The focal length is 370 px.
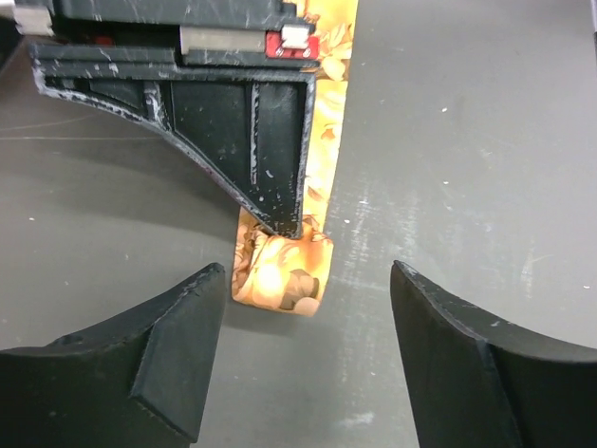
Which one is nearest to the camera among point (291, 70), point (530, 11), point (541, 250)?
point (291, 70)

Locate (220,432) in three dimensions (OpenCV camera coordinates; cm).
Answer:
(-3.6, 9.5, 16.9)

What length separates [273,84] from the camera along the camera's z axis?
0.486ft

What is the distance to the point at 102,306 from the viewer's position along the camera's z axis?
0.176m

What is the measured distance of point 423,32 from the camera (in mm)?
269

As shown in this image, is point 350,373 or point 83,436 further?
point 350,373

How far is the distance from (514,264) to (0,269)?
0.277m

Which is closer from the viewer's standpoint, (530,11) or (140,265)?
(140,265)

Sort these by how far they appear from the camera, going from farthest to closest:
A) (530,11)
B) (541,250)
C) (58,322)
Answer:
(530,11) > (541,250) > (58,322)

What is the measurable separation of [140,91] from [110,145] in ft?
0.237

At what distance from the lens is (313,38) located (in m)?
0.133

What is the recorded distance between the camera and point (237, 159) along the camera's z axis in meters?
0.162

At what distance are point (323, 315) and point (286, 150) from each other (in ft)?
0.286

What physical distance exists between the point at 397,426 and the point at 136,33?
207 millimetres

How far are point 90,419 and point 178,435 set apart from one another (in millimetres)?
43

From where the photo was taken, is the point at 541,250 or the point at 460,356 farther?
the point at 541,250

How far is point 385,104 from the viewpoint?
0.797ft

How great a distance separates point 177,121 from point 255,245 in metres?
0.066

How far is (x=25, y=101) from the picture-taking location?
199mm

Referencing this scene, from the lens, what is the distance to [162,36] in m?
0.132

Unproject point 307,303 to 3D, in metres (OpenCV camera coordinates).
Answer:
(0.004, 0.036, 0.167)

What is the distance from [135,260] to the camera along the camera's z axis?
184 millimetres

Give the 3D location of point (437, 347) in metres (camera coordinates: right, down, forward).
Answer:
(0.035, 0.032, 0.094)
